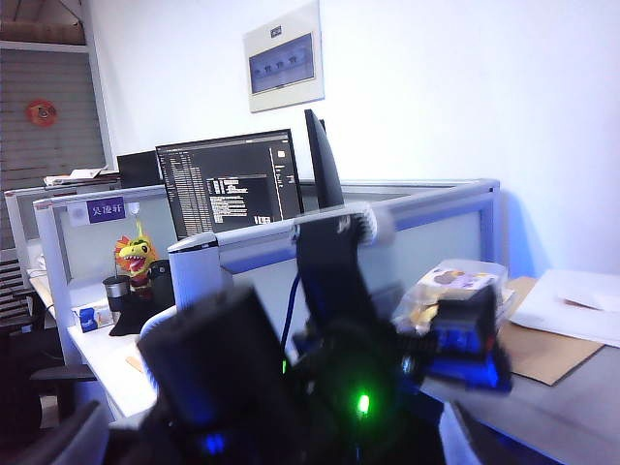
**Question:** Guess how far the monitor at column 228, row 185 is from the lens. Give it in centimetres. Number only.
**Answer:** 140.3

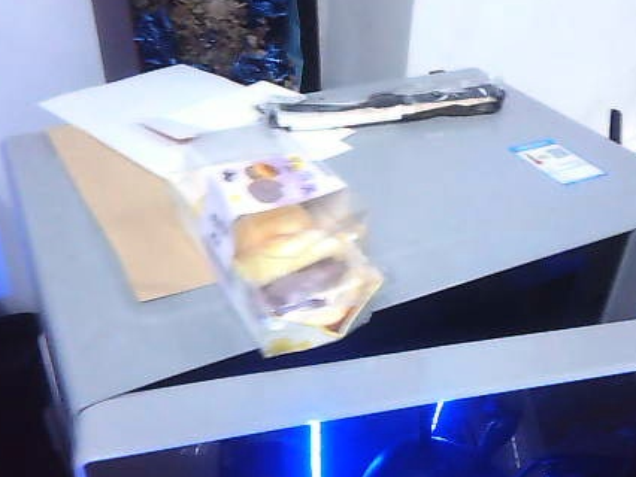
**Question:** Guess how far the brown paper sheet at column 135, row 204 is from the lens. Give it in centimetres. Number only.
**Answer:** 43.8

